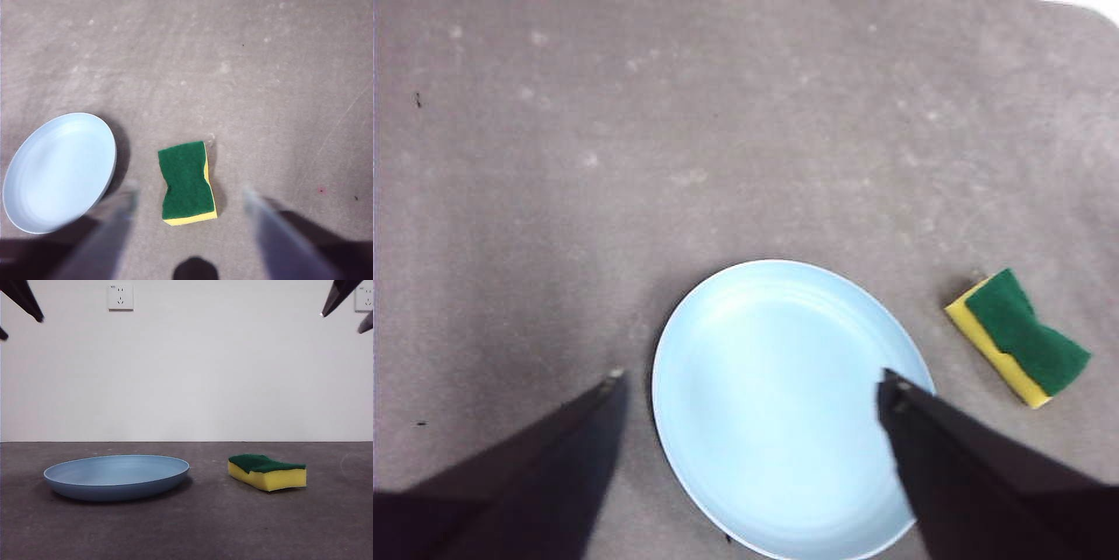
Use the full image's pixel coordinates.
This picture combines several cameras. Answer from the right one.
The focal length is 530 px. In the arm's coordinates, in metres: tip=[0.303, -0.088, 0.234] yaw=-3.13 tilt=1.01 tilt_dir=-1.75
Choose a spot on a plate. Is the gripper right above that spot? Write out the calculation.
Plate: pixel (770, 468)
Going straight down, the gripper lands at: (641, 556)
Error right in the picture ≈ 0.075 m
Error up in the picture ≈ 0.052 m
Picture right, in the arm's axes = (cos(yaw), sin(yaw)) = (cos(-3.13), sin(-3.13)) = (-1.000, -0.012)
Picture up, in the arm's axes = (-sin(yaw), cos(yaw)) = (0.012, -1.000)
Move = error right · picture right + error up · picture up = 0.075 · (-1.000, -0.012) + 0.052 · (0.012, -1.000) = (-0.074, -0.053) m
New position = tip + move = (0.303, -0.088) + (-0.074, -0.053) = (0.229, -0.141) m
Length of the move = √((-0.074)² + (-0.053)²) = 0.091 m
Lined up (within 0.02 m)? 0.091 ≥ 0.02, so no
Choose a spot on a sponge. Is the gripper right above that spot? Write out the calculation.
Sponge: pixel (1020, 336)
Going straight down, the gripper lands at: (641, 556)
Error right in the picture ≈ 0.274 m
Error up in the picture ≈ 0.162 m
Picture right, in the arm's axes = (cos(yaw), sin(yaw)) = (cos(-3.13), sin(-3.13)) = (-1.000, -0.012)
Picture up, in the arm's axes = (-sin(yaw), cos(yaw)) = (0.012, -1.000)
Move = error right · picture right + error up · picture up = 0.274 · (-1.000, -0.012) + 0.162 · (0.012, -1.000) = (-0.272, -0.165) m
New position = tip + move = (0.303, -0.088) + (-0.272, -0.165) = (0.031, -0.253) m
Length of the move = √((-0.272)² + (-0.165)²) = 0.318 m
Lined up (within 0.02 m)? 0.318 ≥ 0.02, so no
